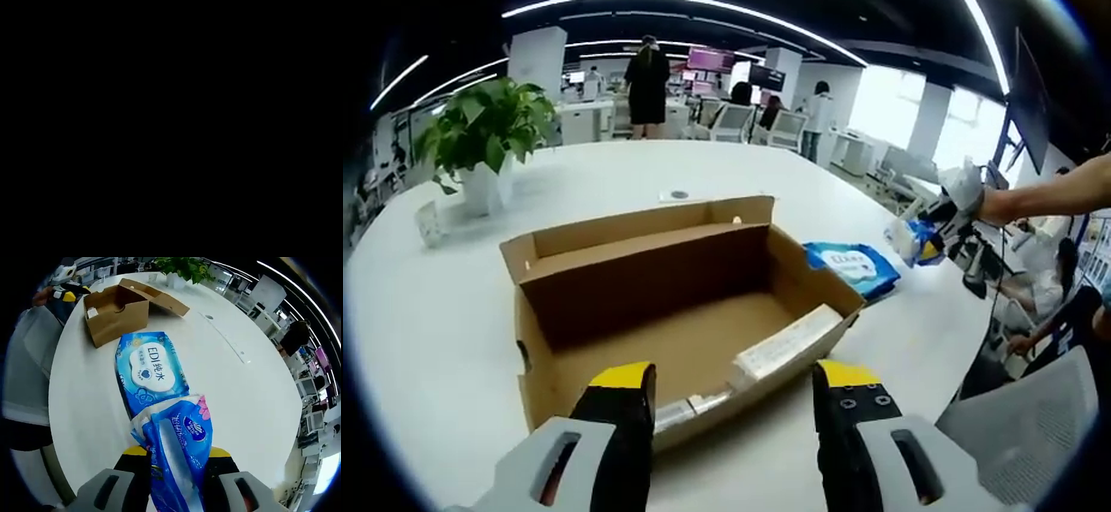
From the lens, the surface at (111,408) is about 17.9 centimeters away.
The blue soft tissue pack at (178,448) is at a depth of 7.5 centimeters.
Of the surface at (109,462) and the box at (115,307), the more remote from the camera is the box at (115,307).
